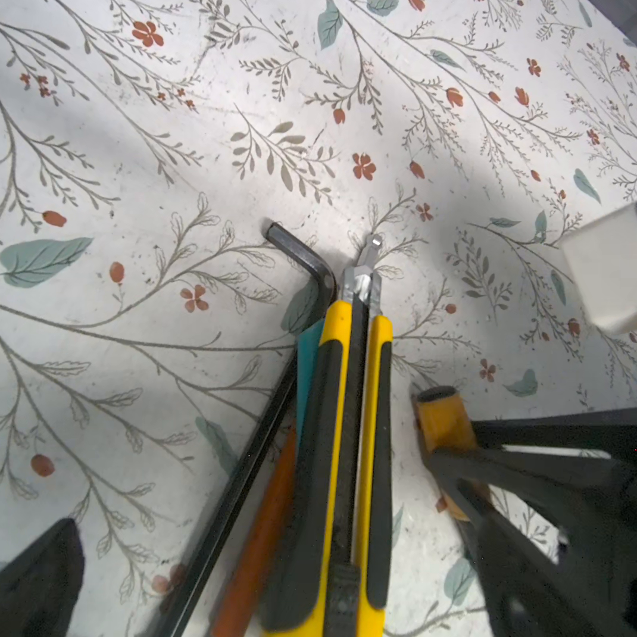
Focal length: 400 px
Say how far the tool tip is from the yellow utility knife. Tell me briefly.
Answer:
46 mm.
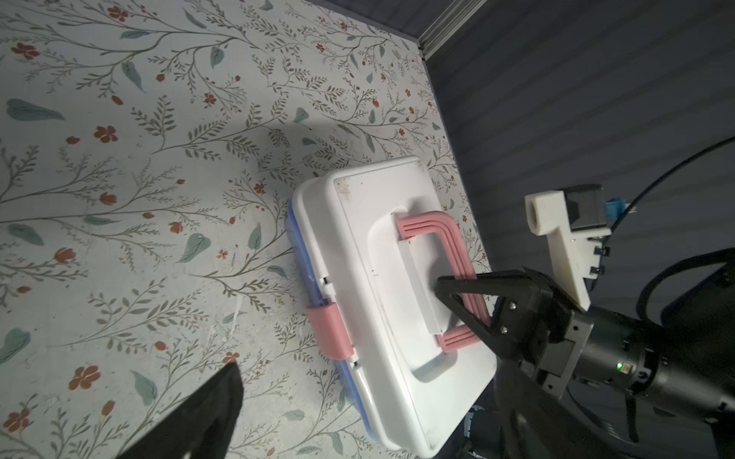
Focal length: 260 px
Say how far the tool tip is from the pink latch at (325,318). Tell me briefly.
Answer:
134 mm.
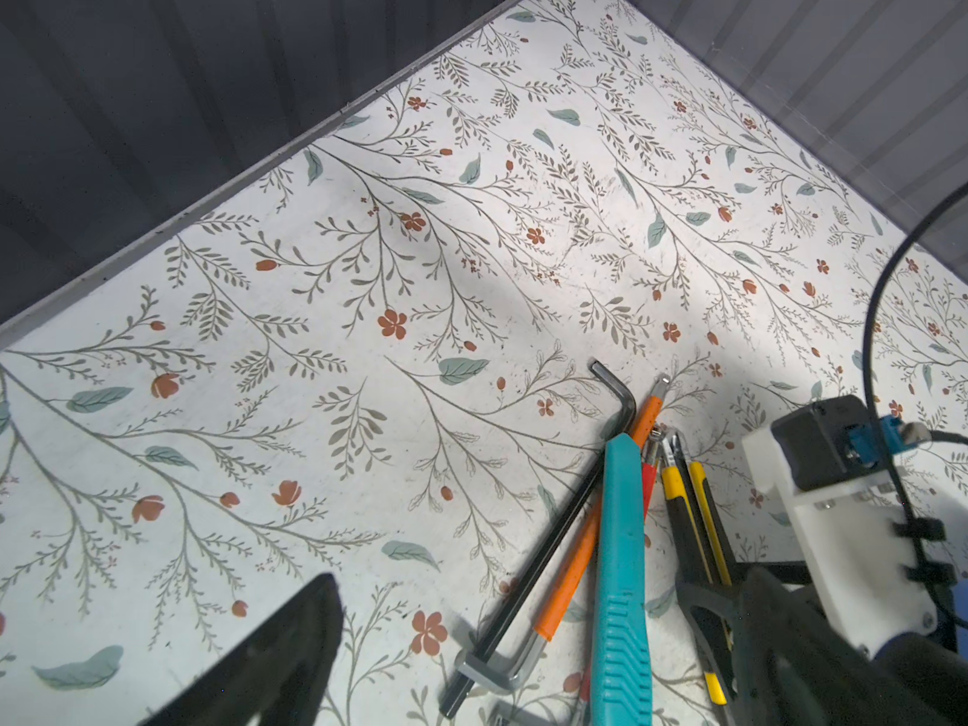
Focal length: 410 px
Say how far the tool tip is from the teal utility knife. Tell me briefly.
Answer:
157 mm.
